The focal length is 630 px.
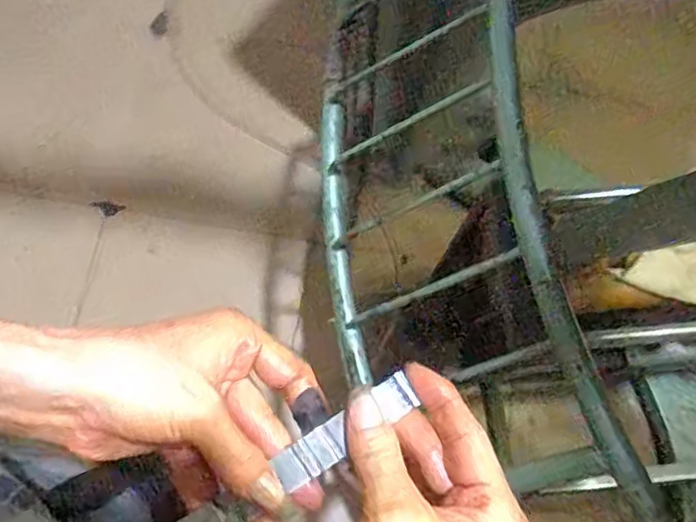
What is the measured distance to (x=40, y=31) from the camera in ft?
5.54

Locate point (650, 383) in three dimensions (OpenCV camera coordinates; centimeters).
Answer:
(65.9, 26.6, 136.8)

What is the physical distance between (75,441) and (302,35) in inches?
60.41

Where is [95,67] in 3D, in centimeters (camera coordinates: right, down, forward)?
(-68.2, -52.2, 170.1)

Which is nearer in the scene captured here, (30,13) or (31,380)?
(31,380)

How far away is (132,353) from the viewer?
27.9 centimetres

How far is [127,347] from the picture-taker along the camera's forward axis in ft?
0.91

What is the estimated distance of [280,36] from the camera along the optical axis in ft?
5.48

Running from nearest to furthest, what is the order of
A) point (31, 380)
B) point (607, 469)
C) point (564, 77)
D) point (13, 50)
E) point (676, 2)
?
1. point (31, 380)
2. point (676, 2)
3. point (564, 77)
4. point (607, 469)
5. point (13, 50)

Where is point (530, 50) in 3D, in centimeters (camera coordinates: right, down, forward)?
(17.5, -20.2, 60.3)

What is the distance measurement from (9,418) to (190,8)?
164.0 centimetres

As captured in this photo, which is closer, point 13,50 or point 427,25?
point 427,25

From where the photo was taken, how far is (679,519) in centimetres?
137.6

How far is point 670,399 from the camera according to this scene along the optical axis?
1.36m

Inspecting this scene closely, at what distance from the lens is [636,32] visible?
56.7cm

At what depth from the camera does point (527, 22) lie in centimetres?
59.0

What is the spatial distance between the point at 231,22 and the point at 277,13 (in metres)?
0.13

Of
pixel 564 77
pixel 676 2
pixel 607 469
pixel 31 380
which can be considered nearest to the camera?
pixel 31 380

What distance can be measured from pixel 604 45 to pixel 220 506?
51.8 cm

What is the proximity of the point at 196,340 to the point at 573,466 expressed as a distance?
0.80m

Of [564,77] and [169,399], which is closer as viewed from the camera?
[169,399]

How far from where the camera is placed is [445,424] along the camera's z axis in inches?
11.85

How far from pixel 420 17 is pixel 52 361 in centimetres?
46.4
